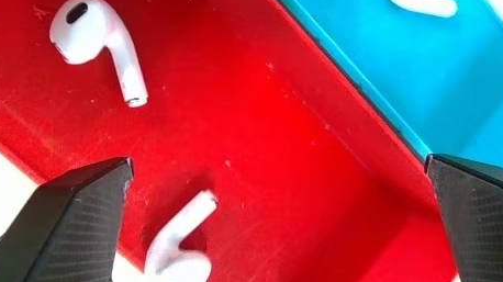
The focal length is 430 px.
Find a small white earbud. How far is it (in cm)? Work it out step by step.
Pixel: (86, 25)
Edges: (57, 11), (140, 70)
Apparent size = sqrt((140 - 57)**2 + (70 - 11)**2) = 102 px
Actual size ~ 3.6 cm
Distance from the camera = focal length * actual size / apparent size = 430 * 3.6 / 102 = 15.2 cm
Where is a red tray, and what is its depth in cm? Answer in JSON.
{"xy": [323, 239], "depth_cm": 20.8}
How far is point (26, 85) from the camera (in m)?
0.165
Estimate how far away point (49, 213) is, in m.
0.069
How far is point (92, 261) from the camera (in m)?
0.078
